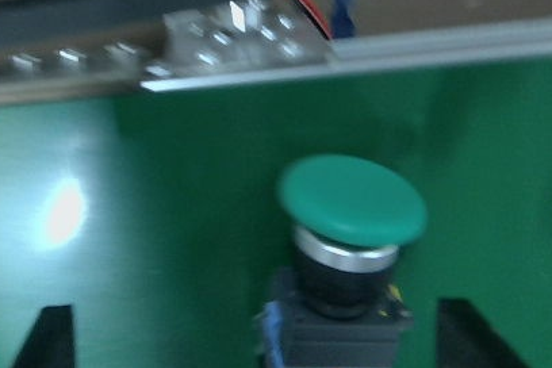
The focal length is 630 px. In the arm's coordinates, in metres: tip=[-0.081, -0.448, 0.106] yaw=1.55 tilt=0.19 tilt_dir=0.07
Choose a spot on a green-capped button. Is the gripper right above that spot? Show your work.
Green-capped button: at (352, 200)
Where the gripper would land: (239, 244)
Offset right in the image: about 0.033 m
Offset up in the image: about 0.019 m
Image right, in the arm's axes = (cos(yaw), sin(yaw)) = (cos(1.55), sin(1.55)) = (0.021, 1.000)
Image up, in the arm's axes = (-sin(yaw), cos(yaw)) = (-1.000, 0.021)
Move = offset right * image right + offset up * image up = 0.033 * (0.021, 1.000) + 0.019 * (-1.000, 0.021) = (-0.018, 0.033) m
Goal = tip + move = (-0.081, -0.448) + (-0.018, 0.033) = (-0.099, -0.415) m
Distance to move = sqrt((-0.018)^2 + 0.033^2) = 0.038 m
Lined up (within 0.02 m)? 0.038 >= 0.02, so no
